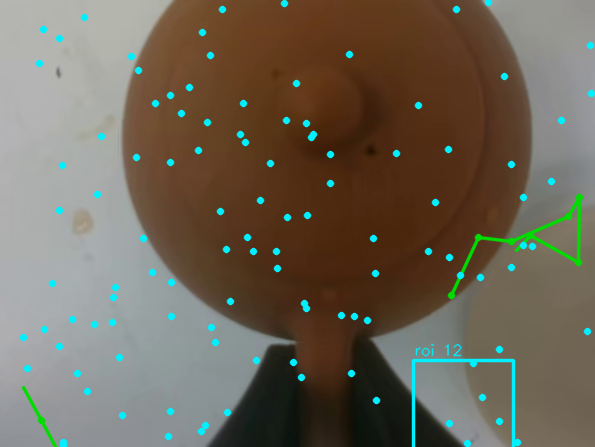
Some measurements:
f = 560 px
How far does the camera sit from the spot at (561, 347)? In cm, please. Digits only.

21.9

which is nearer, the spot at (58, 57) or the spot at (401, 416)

spot at (401, 416)

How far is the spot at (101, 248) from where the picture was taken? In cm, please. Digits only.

26.9

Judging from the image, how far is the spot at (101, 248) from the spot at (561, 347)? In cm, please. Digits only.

20.3

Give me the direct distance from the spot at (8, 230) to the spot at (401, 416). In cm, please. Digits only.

25.3

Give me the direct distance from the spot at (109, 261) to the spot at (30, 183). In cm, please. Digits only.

5.8

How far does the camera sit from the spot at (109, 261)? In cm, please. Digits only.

26.8

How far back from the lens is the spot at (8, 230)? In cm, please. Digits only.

28.1

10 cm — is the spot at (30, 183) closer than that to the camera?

nope

